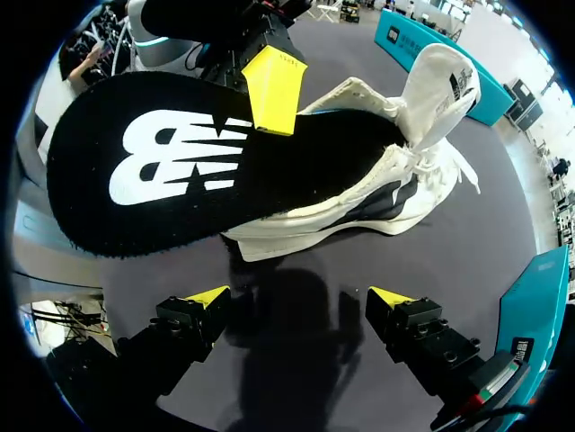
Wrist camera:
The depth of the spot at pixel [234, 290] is 17.1 centimeters.
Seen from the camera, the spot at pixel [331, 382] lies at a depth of 14.4 centimeters.
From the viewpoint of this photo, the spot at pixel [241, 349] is 15.3 centimeters away.
